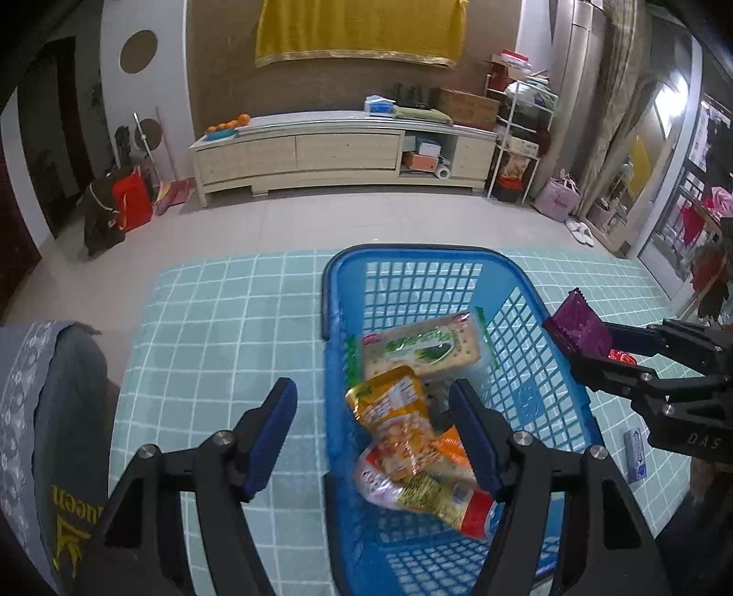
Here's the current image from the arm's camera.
Which is closer to where the photo was taken from, the spot at pixel 143,219 or the orange pouch @ 393,412? Format: JSON
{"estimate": "orange pouch @ 393,412"}
Between the spot at pixel 200,387 and the spot at pixel 523,420, which is at greater depth? Format: JSON
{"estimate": "spot at pixel 200,387"}
Distance of the spot at pixel 190,300 from the lens (cm)? Format: JSON
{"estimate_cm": 34.1}
